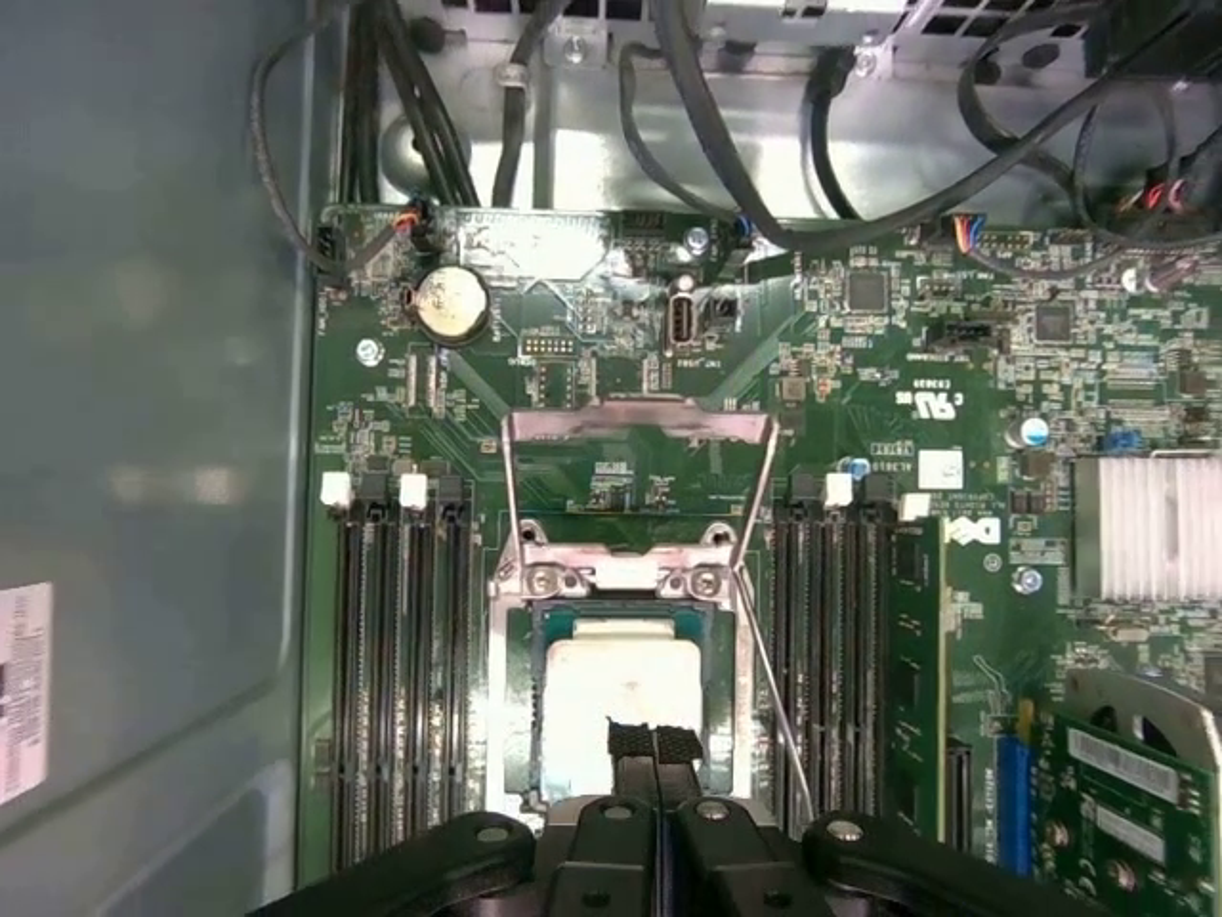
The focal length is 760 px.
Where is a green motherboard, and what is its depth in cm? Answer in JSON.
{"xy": [499, 348], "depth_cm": 22.1}
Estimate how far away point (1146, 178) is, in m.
0.23
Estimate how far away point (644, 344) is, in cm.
22.4
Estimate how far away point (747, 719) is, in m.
0.22
